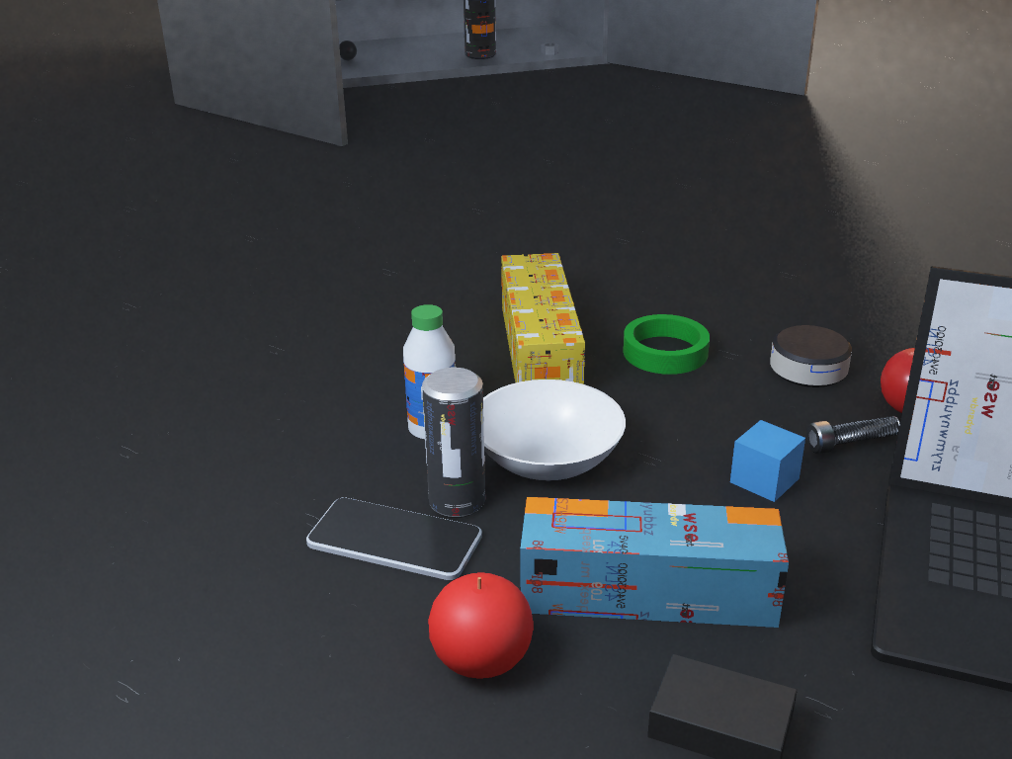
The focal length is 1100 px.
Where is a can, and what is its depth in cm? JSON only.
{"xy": [810, 356], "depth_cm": 118.9}
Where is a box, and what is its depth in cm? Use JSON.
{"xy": [653, 561], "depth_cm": 86.4}
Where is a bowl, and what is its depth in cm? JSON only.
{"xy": [550, 428], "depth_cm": 112.5}
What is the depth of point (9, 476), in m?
1.075
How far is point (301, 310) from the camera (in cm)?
136.7
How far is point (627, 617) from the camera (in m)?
0.896
